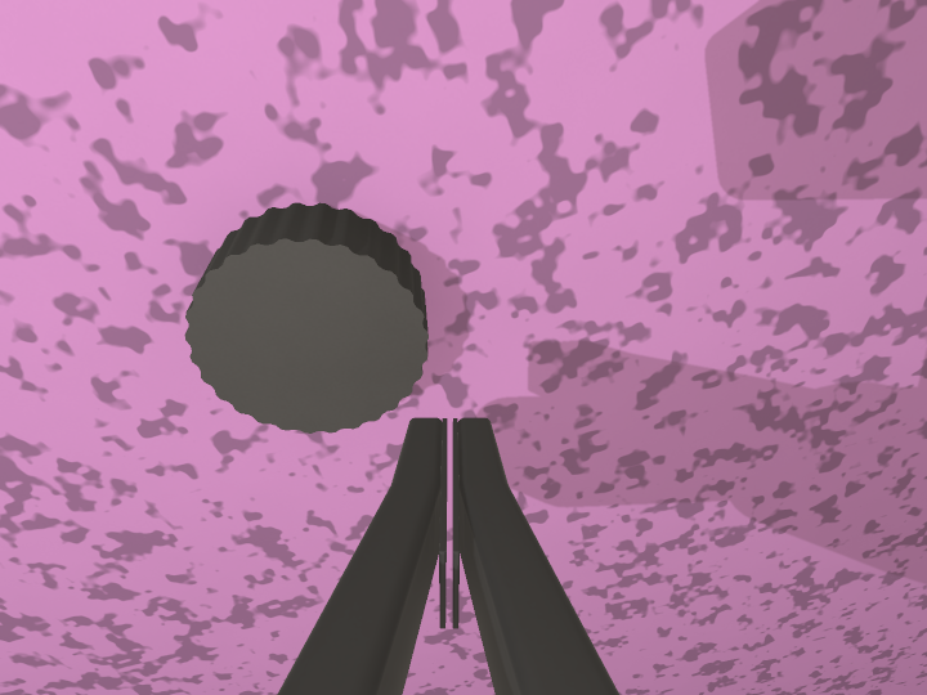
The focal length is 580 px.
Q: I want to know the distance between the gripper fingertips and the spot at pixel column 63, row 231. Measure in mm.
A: roughly 109 mm
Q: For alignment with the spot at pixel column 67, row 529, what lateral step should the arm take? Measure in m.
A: It comes to 0.133 m to the left.
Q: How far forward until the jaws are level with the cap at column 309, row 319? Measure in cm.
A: I'd say 3.1 cm.
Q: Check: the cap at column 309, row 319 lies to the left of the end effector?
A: yes
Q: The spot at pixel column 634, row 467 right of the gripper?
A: yes
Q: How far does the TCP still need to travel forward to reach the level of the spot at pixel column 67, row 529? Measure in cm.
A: 5.6 cm ahead.
